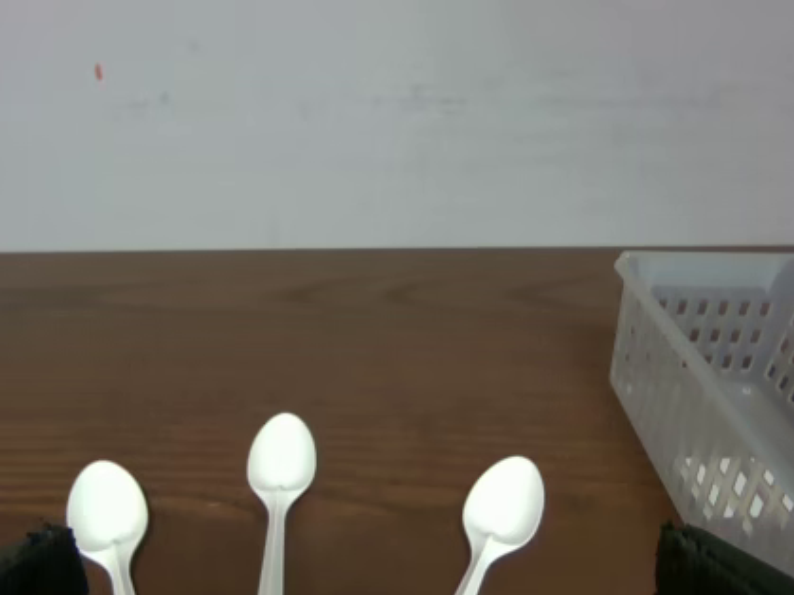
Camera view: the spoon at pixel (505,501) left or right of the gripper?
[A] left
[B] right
B
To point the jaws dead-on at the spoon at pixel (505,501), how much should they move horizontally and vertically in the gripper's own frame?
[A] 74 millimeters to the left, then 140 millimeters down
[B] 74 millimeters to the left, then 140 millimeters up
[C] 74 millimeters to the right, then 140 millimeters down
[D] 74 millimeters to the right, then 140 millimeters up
C
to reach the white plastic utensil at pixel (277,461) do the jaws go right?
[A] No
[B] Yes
A
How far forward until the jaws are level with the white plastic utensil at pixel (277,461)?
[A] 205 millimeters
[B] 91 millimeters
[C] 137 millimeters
A
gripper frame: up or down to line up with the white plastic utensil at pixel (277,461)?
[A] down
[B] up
A
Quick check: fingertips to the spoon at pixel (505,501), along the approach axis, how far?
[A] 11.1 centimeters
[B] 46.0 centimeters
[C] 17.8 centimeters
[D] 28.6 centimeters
C
